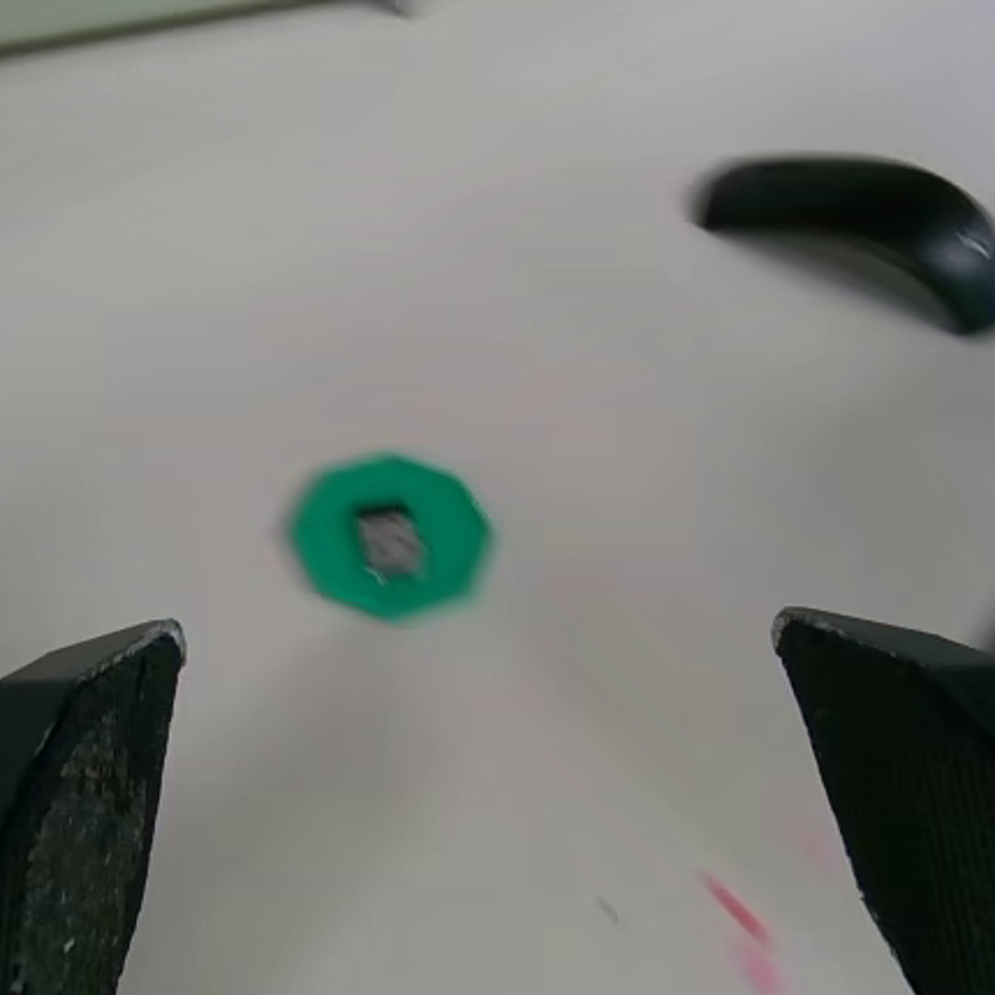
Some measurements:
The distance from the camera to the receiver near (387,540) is 8.7 in.
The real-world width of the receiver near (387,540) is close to 1.9 in.
